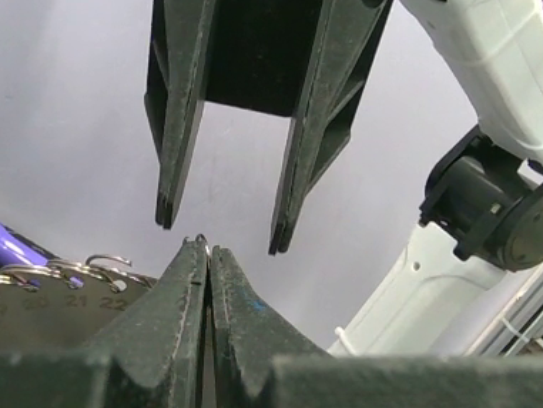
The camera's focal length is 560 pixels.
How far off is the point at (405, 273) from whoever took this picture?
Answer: About 47.5 cm
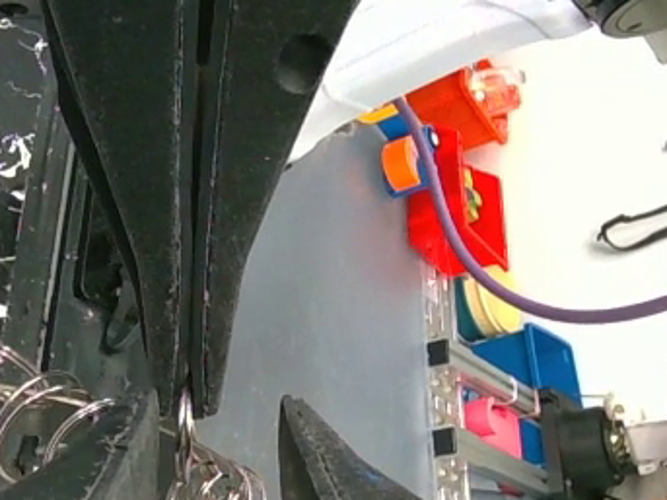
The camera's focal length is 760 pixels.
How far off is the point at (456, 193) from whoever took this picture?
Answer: About 93.3 cm
